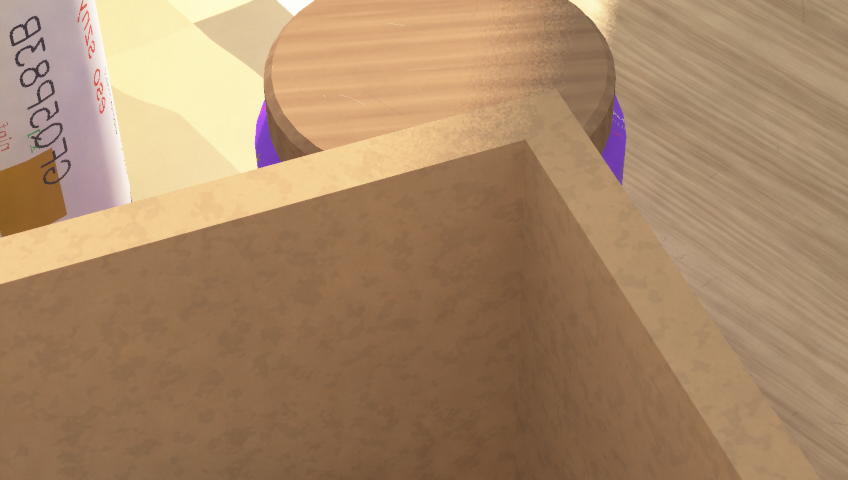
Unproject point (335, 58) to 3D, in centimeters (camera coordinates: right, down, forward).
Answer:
(-2.1, -4.2, 40.9)

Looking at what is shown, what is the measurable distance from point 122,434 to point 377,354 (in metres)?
0.052

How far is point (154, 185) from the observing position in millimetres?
563

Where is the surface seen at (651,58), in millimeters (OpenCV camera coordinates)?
(78, -62, 605)

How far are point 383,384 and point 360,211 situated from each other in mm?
50

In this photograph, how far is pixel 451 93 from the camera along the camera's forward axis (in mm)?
399

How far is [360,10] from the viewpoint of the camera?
0.421m

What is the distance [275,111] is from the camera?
0.398m

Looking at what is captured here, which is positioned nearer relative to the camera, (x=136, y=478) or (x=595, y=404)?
(x=595, y=404)

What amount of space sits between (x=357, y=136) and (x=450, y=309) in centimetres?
5.9

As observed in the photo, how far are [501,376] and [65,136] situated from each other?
14.5cm

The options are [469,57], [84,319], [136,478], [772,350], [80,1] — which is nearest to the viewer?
[84,319]

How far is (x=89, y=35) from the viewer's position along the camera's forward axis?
447mm

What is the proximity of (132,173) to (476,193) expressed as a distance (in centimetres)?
26.1

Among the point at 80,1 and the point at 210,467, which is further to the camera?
the point at 80,1

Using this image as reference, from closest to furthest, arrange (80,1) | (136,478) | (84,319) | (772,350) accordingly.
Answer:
(84,319) → (136,478) → (80,1) → (772,350)

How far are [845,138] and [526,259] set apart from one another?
10.36 inches

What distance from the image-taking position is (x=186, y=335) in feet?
1.066

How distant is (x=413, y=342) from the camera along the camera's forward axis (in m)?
0.350

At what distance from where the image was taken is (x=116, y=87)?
59.8 centimetres

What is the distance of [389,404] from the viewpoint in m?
0.361

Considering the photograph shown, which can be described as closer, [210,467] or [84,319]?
[84,319]

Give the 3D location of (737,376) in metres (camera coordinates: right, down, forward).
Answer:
(0.050, 0.022, 0.282)
